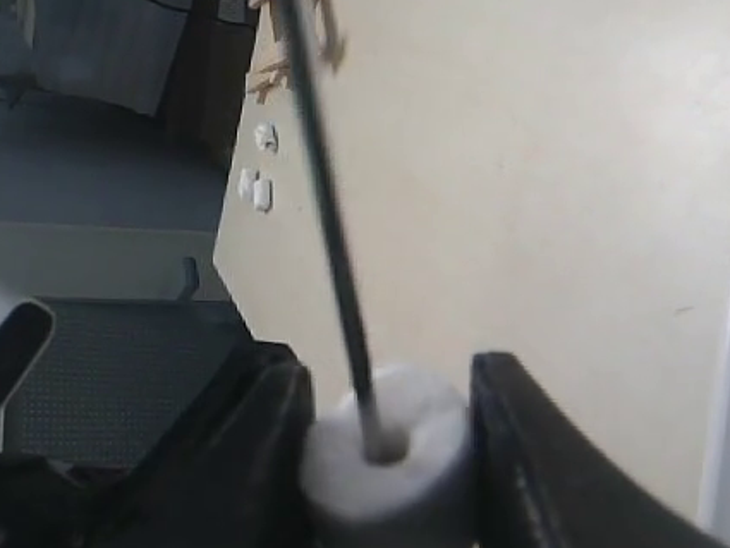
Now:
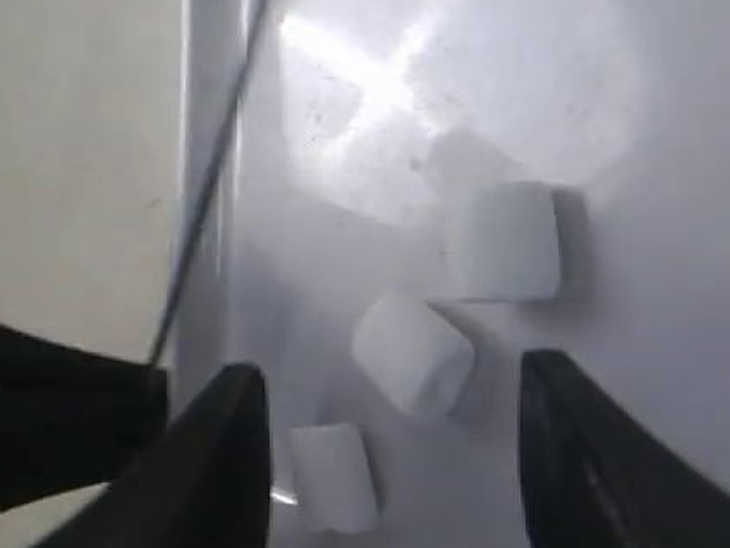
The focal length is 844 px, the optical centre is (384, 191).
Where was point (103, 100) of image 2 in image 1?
[629, 203]
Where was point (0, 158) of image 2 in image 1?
[505, 241]
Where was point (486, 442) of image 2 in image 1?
out of view
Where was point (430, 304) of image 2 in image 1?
out of view
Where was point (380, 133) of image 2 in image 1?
out of view
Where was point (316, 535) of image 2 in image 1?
out of view
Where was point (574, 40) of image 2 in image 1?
out of view
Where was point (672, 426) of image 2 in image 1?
out of view
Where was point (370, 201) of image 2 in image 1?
out of view
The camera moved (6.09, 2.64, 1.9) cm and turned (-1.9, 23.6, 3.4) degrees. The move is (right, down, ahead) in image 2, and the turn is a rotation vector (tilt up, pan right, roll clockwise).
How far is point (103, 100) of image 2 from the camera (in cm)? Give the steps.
Same point in image 1: (629, 203)
Lens distortion: small
With the camera's turn undone = (629, 203) rotated by (1.9, -23.6, -3.4) degrees = (274, 171)
Disparity in x = 274 - 103 = 171 px
Pixels from centre = 274 - 384 = -110 px
Depth = (focal length × move right - pixels from centre × move ahead) / disparity = (844 × 6.09 - (-110) × 1.9) / 171 = (5139.96 - (-209)) / 171 = 5348.96 / 171 = 31.3 cm
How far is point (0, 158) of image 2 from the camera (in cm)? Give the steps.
Same point in image 1: (505, 241)
Lens distortion: small
With the camera's turn undone = (505, 241) rotated by (1.9, -23.6, -3.4) degrees = (153, 217)
Disparity in x = 153 - 0 = 153 px
Pixels from centre = 153 - 384 = -231 px
Depth = (focal length × move right - pixels from centre × move ahead) / disparity = (844 × 6.09 - (-231) × 1.9) / 153 = (5139.96 - (-438.9)) / 153 = 5578.86 / 153 = 36.5 cm
